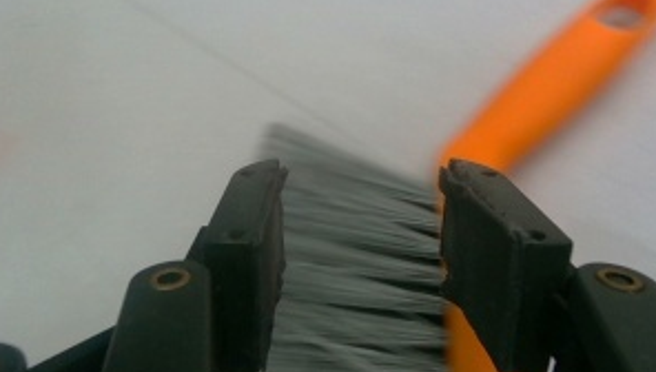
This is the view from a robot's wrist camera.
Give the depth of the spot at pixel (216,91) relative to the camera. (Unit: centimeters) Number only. 20.3
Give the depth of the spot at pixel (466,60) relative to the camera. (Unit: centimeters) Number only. 19.0
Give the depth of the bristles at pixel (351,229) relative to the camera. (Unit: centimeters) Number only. 16.0
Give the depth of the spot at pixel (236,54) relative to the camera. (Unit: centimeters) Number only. 21.1
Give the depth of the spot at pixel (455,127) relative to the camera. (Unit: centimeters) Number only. 17.6
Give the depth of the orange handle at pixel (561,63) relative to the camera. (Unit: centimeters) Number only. 17.1
